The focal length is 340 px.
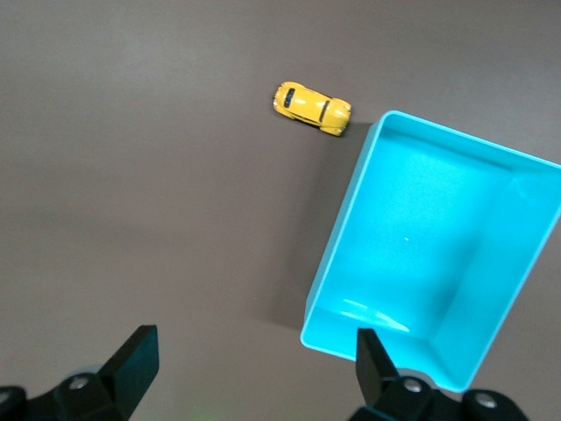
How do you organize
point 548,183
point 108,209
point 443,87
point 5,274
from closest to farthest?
point 548,183 < point 443,87 < point 108,209 < point 5,274

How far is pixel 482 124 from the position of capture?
1.551 feet

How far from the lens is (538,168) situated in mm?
402

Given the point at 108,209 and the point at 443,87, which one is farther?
the point at 108,209

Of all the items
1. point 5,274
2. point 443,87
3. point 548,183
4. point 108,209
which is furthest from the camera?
point 5,274

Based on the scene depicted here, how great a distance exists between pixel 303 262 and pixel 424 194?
207mm

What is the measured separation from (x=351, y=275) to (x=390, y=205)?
0.405 feet

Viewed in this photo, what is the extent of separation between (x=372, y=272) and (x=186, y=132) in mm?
352

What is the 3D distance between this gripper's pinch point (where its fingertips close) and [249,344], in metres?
0.439

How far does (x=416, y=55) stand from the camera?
18.02 inches

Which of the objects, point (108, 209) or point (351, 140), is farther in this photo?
point (108, 209)

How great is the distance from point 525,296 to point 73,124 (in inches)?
29.15

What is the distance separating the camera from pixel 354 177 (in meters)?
0.456

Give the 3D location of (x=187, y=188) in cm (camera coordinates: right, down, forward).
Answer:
(-14.5, -3.6, 51.4)

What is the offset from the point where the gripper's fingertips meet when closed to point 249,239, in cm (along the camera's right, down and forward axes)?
(-4.1, -1.6, 36.4)

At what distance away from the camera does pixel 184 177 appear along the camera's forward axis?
1.677 feet

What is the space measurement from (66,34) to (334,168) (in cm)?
42.5

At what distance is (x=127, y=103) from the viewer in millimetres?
491

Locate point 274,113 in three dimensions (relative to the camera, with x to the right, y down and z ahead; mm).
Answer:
(-11, -141, 486)

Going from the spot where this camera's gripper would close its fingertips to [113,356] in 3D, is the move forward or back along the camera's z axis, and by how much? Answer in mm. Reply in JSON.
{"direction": "back", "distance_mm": 41}

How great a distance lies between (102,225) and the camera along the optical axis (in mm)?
535

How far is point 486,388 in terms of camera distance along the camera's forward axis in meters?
0.564

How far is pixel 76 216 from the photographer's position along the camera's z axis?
1.751ft

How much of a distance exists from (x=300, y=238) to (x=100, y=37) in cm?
40.6

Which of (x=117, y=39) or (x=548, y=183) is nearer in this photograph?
(x=548, y=183)

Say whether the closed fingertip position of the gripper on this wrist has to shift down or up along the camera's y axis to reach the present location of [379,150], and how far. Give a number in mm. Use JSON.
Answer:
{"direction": "up", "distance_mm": 148}

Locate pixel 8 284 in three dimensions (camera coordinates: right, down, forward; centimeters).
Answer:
(-46.4, 12.3, 56.8)
